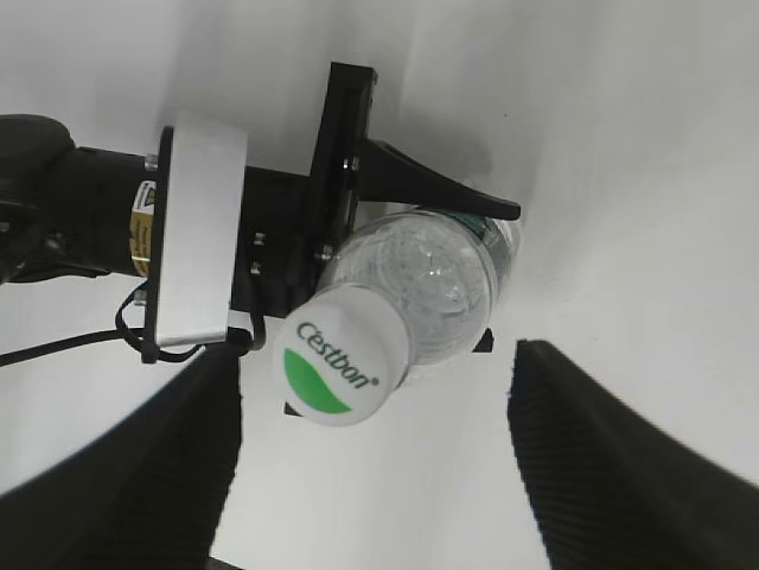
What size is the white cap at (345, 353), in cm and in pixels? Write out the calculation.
True size ≈ 3.8 cm
Endpoints: (285, 395), (400, 316)
Size in pixels = √((400 - 285)² + (395 - 316)²) = 140 px
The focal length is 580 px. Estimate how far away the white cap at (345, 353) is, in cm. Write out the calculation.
Distance from the camera = focal length · true size / size in pixels = 580 · 3.8 / 140 = 15.7 cm
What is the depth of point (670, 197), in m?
0.294
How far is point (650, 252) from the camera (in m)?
0.301
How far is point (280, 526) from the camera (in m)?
0.393
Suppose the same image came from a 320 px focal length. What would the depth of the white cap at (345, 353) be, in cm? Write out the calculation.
Distance from the camera = focal length · true size / size in pixels = 320 · 3.8 / 140 = 8.7 cm
